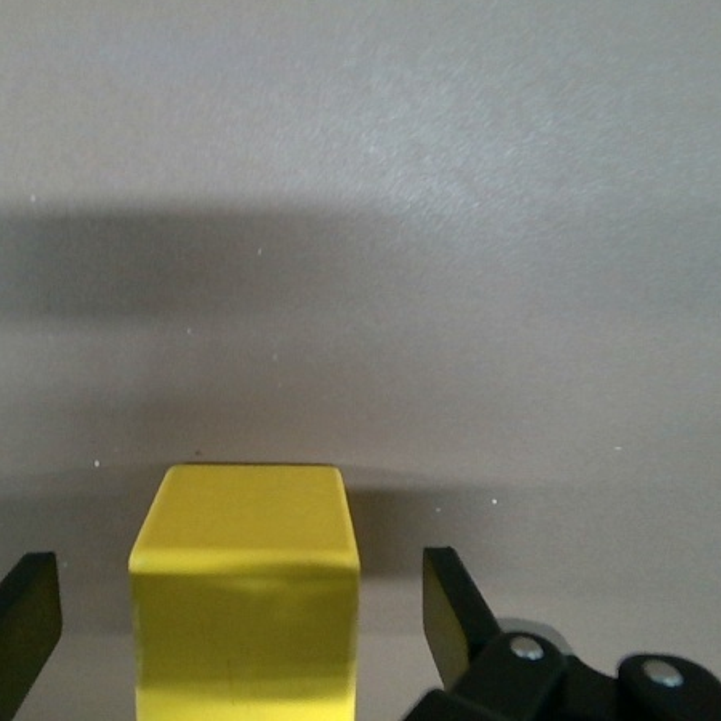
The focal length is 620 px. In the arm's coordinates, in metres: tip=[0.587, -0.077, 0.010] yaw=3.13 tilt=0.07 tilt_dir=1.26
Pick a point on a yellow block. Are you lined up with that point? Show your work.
Yellow block: at (244, 567)
Spot straight below the gripper: (241, 564)
Gap right in the image ≈ 0.004 m
Gap up in the image ≈ 0.017 m
Image right, in the arm's axes = (cos(yaw), sin(yaw)) = (cos(3.13), sin(3.13)) = (-1.000, 0.012)
Image up, in the arm's axes = (-sin(yaw), cos(yaw)) = (-0.012, -1.000)
Move = gap right × image right + gap up × image up = 0.004 × (-1.000, 0.012) + 0.017 × (-0.012, -1.000) = (-0.004, -0.017) m
Target = tip + move = (0.587, -0.077) + (-0.004, -0.017) = (0.583, -0.094) m
Distance to move = √((-0.004)² + (-0.017)²) = 0.017 m
Lined up (within 0.02 m)? 0.017 < 0.02, so yes
